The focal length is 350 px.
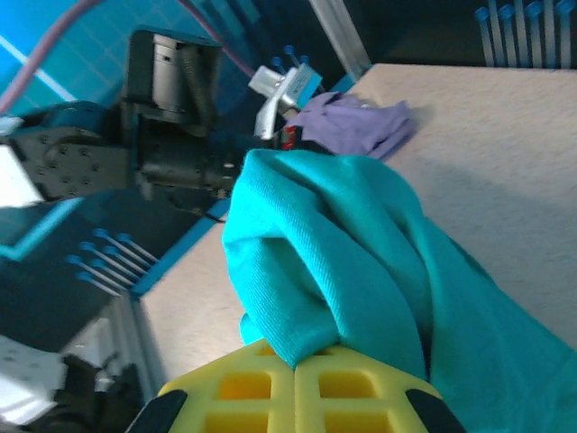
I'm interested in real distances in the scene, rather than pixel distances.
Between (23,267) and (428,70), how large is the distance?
2.725 ft

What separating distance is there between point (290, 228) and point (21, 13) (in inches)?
26.18

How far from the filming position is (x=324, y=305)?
0.274 feet

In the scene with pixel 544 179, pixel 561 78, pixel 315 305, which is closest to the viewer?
pixel 315 305

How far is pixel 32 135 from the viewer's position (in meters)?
0.240

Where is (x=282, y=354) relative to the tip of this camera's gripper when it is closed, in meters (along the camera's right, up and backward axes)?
(-0.003, 0.006, 0.018)

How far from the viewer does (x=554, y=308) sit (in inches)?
12.52

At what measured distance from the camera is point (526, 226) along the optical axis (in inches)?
14.81

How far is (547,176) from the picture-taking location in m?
0.398

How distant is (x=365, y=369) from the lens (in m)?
0.071

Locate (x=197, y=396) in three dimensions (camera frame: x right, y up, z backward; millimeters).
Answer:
(-16, -31, -62)

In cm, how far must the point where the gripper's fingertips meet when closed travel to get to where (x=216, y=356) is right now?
45.1

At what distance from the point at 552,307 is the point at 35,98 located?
748 mm

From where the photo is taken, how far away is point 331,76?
813 millimetres

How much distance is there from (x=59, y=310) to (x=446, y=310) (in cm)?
81.4

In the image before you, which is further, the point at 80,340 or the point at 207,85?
the point at 80,340

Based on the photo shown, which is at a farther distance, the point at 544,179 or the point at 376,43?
the point at 376,43

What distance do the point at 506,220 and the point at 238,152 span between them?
30.6 cm

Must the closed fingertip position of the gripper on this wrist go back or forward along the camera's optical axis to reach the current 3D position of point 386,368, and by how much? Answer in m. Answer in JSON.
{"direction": "back", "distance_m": 0.022}

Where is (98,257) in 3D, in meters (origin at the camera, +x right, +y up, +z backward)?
(-0.386, -0.076, -0.709)

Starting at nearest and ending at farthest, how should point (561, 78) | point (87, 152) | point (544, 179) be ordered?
point (87, 152) < point (544, 179) < point (561, 78)

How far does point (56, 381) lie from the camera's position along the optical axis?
41.5 centimetres

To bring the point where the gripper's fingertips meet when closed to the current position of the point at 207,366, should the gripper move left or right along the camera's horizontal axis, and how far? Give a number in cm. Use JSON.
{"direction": "left", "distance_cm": 1.8}

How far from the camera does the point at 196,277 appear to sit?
0.645 metres

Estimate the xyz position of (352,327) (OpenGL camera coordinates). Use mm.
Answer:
(14, -24, -79)

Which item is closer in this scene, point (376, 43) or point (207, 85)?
point (207, 85)

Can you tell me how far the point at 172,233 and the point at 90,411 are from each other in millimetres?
400
